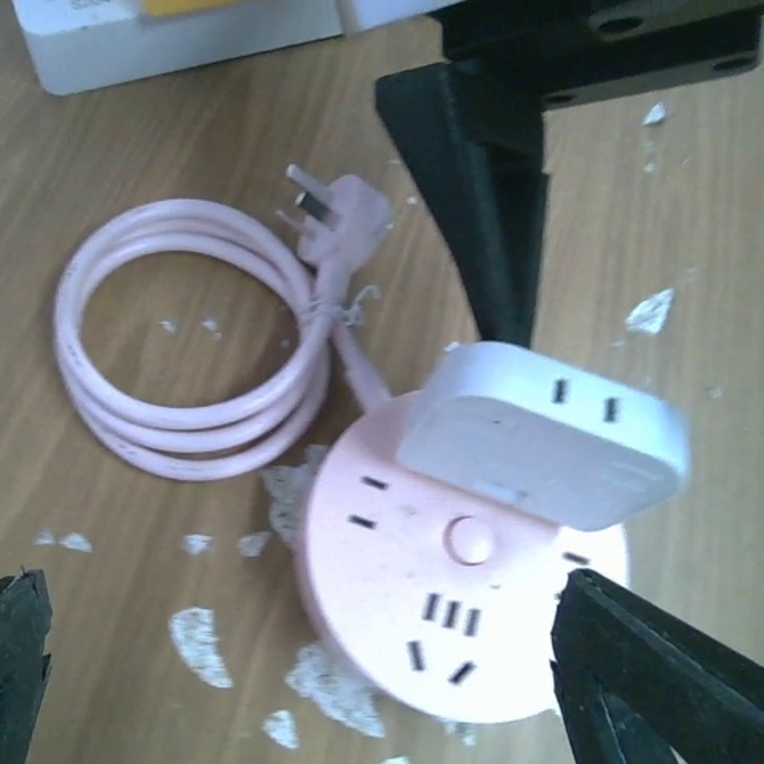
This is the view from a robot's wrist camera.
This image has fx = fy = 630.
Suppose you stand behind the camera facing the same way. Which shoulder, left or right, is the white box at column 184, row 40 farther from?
Right.
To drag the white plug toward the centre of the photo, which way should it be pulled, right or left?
Left.
